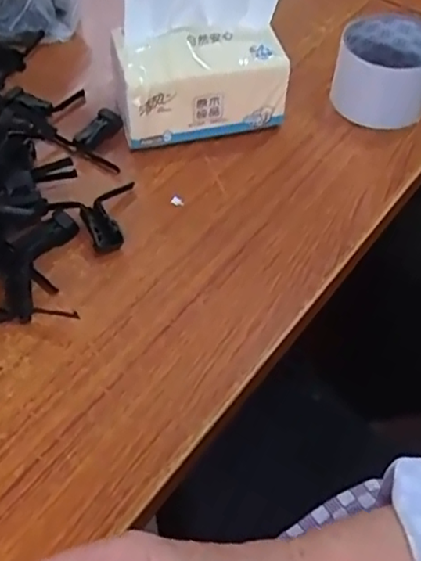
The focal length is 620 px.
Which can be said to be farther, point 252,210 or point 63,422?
point 252,210

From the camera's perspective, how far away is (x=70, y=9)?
0.612 meters

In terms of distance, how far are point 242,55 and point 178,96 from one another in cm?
6.2

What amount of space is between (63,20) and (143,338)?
0.383 metres

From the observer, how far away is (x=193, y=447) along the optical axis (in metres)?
0.371

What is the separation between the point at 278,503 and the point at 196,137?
11.62 inches

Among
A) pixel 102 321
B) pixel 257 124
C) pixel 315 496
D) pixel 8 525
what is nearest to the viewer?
pixel 8 525

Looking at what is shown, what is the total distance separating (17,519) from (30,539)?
1.4 centimetres

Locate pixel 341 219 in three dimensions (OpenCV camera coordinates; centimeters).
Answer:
(9.9, -4.7, 47.5)

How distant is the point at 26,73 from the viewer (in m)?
0.578

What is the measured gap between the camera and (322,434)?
494 millimetres

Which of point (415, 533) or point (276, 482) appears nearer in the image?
point (415, 533)

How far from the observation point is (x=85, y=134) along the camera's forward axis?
19.96 inches

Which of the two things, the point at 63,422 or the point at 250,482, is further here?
the point at 250,482

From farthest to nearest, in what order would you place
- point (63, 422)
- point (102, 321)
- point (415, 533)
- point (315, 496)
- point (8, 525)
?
point (315, 496) > point (102, 321) > point (63, 422) > point (8, 525) > point (415, 533)

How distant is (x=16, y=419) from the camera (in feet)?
1.232

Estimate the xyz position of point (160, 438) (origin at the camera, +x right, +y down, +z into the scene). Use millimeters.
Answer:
(-29, 92, 371)

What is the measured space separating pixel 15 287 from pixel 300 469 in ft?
0.812

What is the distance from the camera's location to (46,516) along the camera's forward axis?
0.344 m

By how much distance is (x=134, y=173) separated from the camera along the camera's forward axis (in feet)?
1.640

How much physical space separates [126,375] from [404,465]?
0.553 ft

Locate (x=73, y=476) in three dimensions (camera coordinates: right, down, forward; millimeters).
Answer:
(-78, 110, 357)

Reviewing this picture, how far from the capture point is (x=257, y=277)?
1.458ft
